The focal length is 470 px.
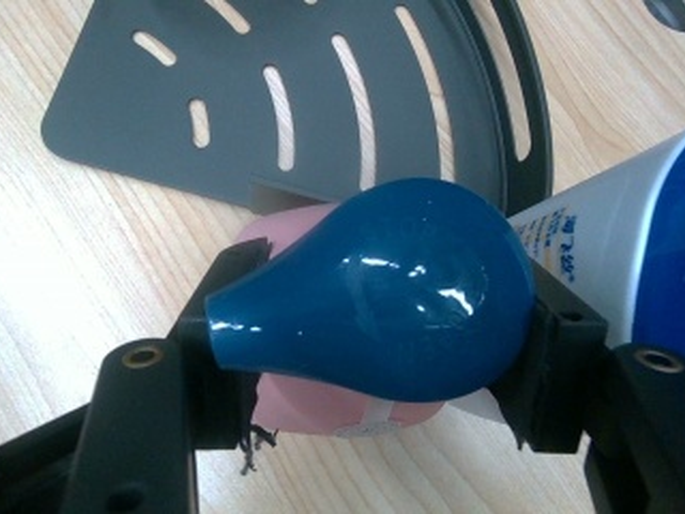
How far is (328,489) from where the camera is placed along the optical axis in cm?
19.7

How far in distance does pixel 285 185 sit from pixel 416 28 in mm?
113

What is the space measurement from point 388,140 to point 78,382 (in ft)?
0.580

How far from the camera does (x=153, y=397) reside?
6.1 cm

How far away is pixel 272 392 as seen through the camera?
0.099 meters

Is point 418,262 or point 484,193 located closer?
point 418,262

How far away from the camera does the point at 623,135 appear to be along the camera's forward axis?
25.6cm

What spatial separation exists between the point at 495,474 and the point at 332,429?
14.3cm

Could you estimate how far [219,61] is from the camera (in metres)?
0.225

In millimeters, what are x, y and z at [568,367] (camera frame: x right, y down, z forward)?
(36, 17, 75)

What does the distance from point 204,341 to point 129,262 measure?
145 mm

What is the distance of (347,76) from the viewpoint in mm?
234

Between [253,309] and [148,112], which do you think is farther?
[148,112]

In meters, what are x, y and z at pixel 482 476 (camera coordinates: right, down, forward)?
(0.062, 0.097, 0.209)

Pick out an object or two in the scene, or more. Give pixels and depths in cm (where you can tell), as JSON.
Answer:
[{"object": "blue cap", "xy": [384, 290], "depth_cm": 7.2}, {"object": "blue-and-white bottle", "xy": [662, 236]}, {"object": "rack", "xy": [298, 97], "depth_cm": 22.7}]

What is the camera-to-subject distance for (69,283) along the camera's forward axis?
19.5cm

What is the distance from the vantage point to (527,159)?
0.698ft

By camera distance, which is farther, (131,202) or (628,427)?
(131,202)
